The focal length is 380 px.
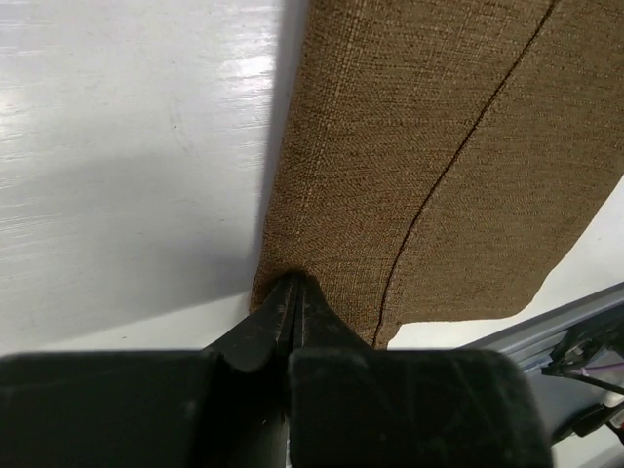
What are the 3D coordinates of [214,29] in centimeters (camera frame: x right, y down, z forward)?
(-2.3, -4.8, 8.7)

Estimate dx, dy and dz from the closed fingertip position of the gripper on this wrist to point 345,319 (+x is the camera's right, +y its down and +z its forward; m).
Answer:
(0.020, 0.020, 0.024)

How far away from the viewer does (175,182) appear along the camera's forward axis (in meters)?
0.107

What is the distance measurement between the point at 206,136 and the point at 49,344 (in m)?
0.088

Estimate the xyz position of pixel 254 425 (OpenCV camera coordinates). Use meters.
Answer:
(-0.009, 0.028, 0.058)

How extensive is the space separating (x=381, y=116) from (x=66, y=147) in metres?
0.083

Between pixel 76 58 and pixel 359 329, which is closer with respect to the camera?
pixel 76 58

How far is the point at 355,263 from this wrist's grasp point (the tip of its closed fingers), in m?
0.023

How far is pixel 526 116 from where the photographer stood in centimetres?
13.4

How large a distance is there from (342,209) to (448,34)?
6.0 centimetres

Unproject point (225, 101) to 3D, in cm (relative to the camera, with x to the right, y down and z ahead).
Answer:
(-2.3, -3.6, 9.8)

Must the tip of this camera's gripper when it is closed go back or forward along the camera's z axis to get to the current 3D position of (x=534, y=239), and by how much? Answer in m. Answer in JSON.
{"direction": "forward", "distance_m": 0.038}

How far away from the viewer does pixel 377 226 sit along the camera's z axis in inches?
5.65

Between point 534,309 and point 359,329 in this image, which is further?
point 534,309

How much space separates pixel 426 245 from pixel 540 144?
5.8cm

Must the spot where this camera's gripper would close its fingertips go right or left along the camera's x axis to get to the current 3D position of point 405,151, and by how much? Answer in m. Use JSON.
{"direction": "right", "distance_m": 0.035}

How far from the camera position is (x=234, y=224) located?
0.124m

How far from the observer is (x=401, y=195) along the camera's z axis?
138 mm

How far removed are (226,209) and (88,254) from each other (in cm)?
4.2

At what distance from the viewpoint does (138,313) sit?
0.132 metres

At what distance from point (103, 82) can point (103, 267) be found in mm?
55

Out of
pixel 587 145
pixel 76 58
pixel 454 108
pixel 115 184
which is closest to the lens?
pixel 76 58

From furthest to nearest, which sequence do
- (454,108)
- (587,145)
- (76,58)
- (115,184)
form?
(587,145)
(454,108)
(115,184)
(76,58)

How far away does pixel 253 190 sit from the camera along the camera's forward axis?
0.119 m

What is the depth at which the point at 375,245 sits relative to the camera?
0.150m

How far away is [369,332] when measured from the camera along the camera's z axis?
0.189 m

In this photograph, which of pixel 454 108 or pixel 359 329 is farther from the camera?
pixel 359 329
